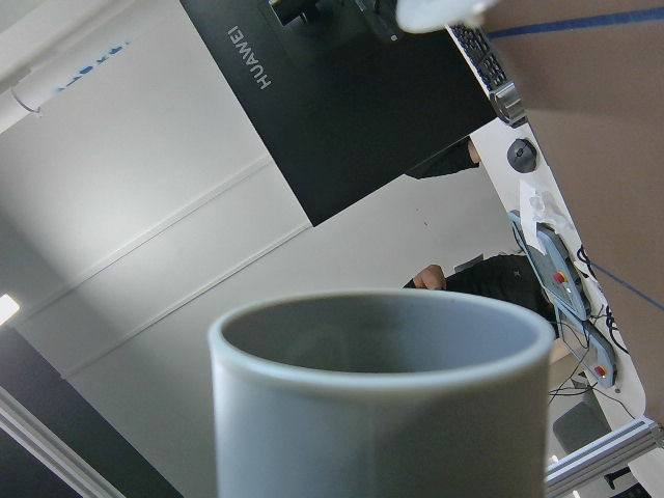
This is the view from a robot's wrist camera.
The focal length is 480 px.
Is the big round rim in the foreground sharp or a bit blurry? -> A bit blurry
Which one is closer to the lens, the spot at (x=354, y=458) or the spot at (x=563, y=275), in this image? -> the spot at (x=354, y=458)
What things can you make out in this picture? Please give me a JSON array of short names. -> ["cup", "black monitor", "teach pendants with red buttons", "cables", "table", "blue tape line", "person's hand", "white wall", "metal profile"]
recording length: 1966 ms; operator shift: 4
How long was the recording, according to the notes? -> 1966 ms
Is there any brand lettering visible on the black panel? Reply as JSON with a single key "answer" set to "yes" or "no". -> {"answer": "yes"}
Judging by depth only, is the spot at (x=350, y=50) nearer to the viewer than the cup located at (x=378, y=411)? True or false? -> false
